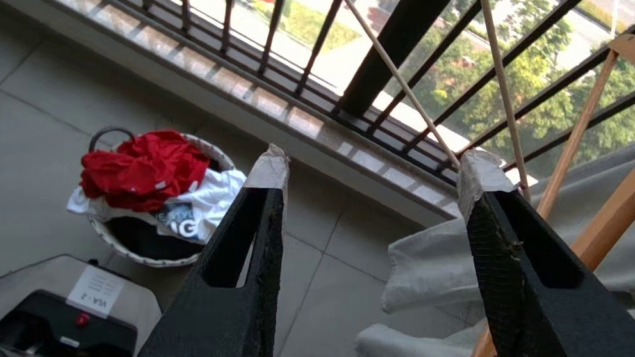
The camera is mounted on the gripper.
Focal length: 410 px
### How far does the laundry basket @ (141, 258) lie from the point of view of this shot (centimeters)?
Approx. 103.8 centimeters.

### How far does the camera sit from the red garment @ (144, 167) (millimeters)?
Approx. 1000 millimeters.

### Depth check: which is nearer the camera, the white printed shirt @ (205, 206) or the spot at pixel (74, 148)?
The white printed shirt @ (205, 206).

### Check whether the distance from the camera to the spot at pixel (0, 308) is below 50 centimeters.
Nope.

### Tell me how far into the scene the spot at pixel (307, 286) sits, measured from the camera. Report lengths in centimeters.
Approx. 143.4 centimeters.

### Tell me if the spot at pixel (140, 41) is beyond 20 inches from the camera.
Yep.

